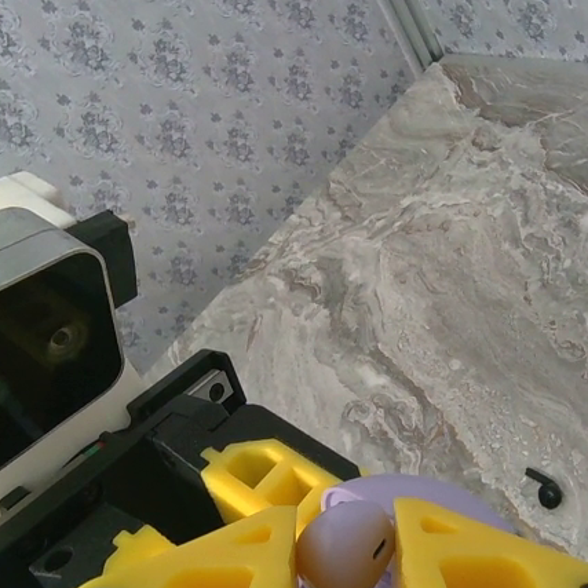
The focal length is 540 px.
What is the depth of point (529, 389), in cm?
41.2
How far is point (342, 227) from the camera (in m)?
0.651
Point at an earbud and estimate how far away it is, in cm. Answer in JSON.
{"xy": [550, 493], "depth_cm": 35.6}
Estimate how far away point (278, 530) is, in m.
0.079
